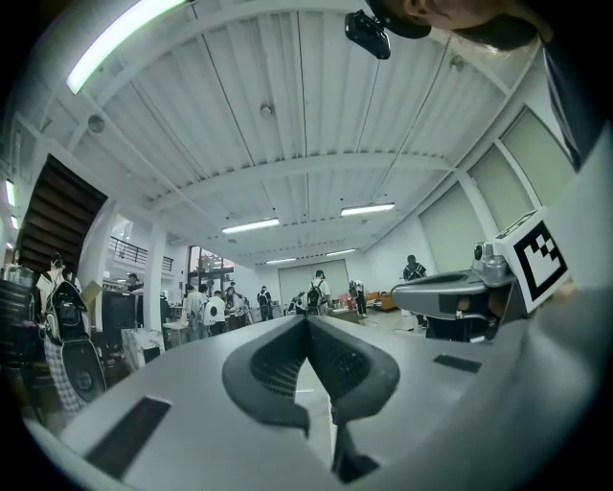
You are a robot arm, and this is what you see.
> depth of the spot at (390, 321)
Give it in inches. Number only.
143.0
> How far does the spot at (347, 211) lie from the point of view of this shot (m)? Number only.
2.856
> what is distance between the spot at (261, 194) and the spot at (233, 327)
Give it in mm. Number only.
3582
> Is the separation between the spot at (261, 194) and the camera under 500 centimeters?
Yes.
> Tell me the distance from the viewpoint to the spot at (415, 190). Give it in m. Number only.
2.882
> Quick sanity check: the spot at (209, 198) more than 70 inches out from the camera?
Yes.
